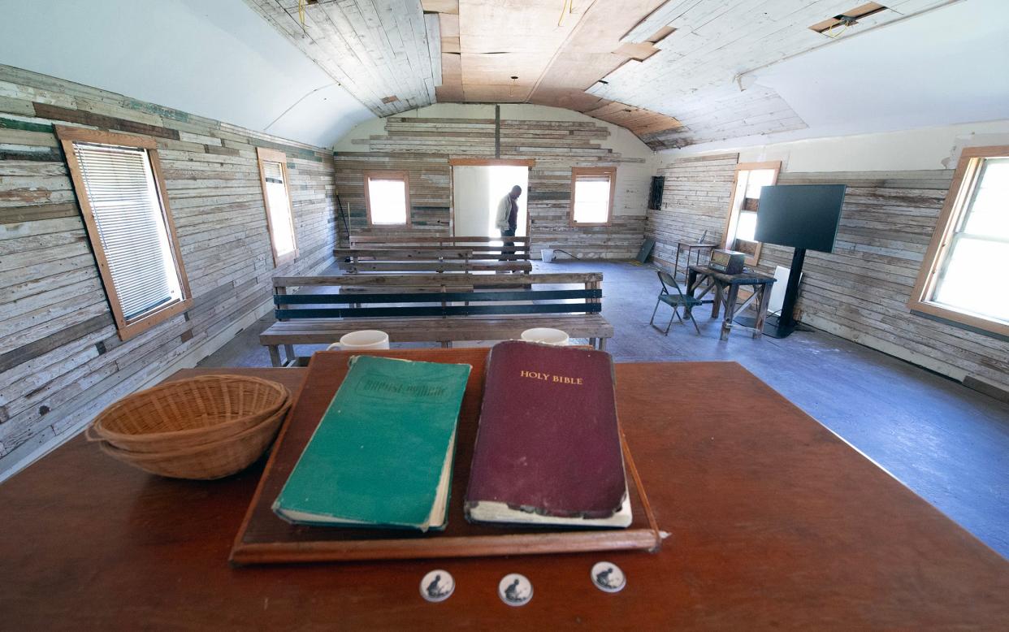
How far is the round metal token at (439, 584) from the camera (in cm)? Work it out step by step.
Edge pixels: (419, 585), (455, 585)
Physical span ≈ 4.7 cm
Span in the image = 455 - 419 = 36 px
Focal length ≈ 390 px
Distance = focal length · physical span / span in the image = 390 · 4.7 / 36 = 50.9 cm
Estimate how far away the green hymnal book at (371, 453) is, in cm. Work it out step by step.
Edge pixels: (273, 502), (449, 501)
Physical span ≈ 27.2 cm
Span in the image = √((449 - 273)² + (502 - 501)²) = 176 px
Distance = focal length · physical span / span in the image = 390 · 27.2 / 176 = 60.3 cm
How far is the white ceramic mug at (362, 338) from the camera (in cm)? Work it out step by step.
Edge pixels: (327, 347), (389, 346)
Physical span ≈ 18.5 cm
Span in the image = √((389 - 327)² + (347 - 346)²) = 62 px
Distance = focal length · physical span / span in the image = 390 · 18.5 / 62 = 116.4 cm
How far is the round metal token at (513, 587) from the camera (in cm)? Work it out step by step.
Edge pixels: (498, 590), (533, 590)
Physical span ≈ 4.6 cm
Span in the image = 533 - 498 = 35 px
Distance = focal length · physical span / span in the image = 390 · 4.6 / 35 = 51.3 cm
